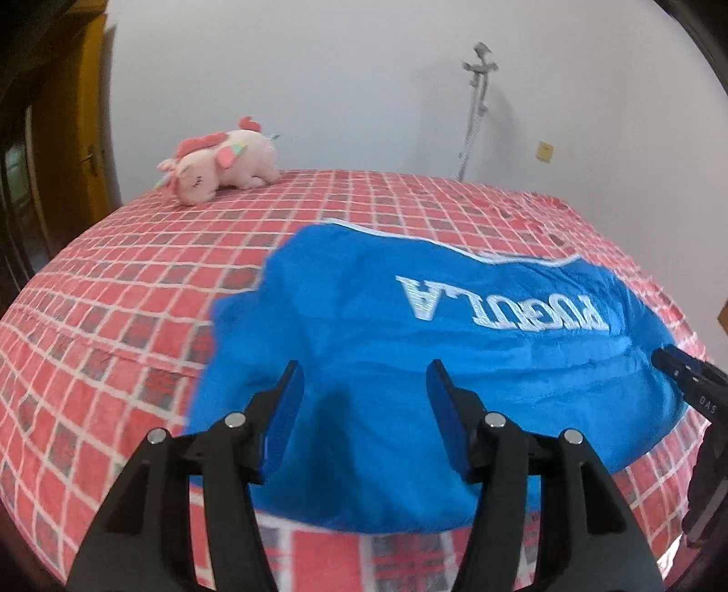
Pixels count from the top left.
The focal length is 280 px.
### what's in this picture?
A blue garment with white lettering lies on a bed with a red plaid cover, with a pink and white plush toy at the back and black gripper parts in the foreground.

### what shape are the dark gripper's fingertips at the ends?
Tapered, narrowing toward the tips

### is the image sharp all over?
No, it looks soft and a bit blurry in places, especially toward the left side.

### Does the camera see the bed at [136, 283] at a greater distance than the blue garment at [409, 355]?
yep

